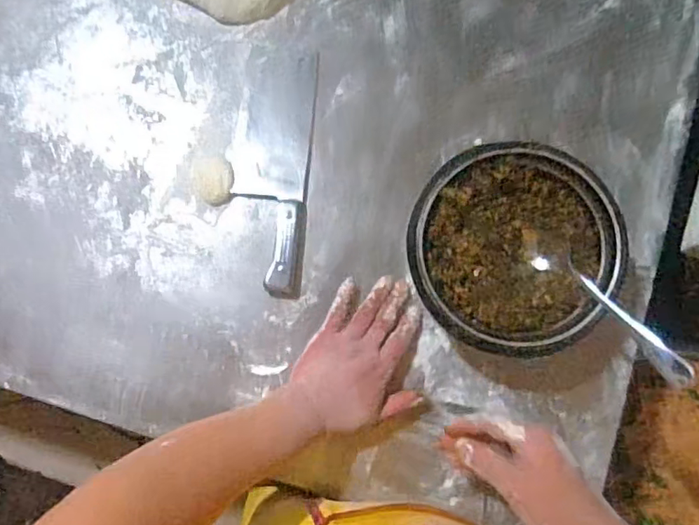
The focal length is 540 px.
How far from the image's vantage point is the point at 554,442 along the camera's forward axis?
433mm

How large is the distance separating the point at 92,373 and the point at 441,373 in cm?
37.2

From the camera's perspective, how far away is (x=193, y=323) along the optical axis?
563 millimetres

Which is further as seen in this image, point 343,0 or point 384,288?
point 343,0

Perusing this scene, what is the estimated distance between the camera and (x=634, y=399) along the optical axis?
853 millimetres

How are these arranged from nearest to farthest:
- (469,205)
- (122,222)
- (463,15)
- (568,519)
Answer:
1. (568,519)
2. (469,205)
3. (122,222)
4. (463,15)

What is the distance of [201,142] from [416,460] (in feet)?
1.346

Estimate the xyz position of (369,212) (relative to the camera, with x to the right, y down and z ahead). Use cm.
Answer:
(2.1, -5.5, 59.2)

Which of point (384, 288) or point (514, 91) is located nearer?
point (384, 288)

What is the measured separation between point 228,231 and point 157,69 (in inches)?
8.08

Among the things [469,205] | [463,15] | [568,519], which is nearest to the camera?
[568,519]

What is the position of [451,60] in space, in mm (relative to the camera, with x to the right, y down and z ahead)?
(115, -230, 629)

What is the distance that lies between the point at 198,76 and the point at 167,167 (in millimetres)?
109

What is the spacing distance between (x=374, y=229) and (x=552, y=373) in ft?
0.779

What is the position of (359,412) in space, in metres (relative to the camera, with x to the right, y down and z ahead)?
(0.008, 0.142, 0.512)

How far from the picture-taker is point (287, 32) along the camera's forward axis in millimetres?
609

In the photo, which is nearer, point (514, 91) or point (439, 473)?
point (439, 473)

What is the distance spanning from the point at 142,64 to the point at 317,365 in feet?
1.282

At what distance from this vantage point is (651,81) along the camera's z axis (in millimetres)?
638

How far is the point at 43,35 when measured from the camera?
0.591 m

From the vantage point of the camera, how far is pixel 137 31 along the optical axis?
0.601 m

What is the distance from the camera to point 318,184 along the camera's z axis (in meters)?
0.589

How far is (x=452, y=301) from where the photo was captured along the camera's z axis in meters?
0.505
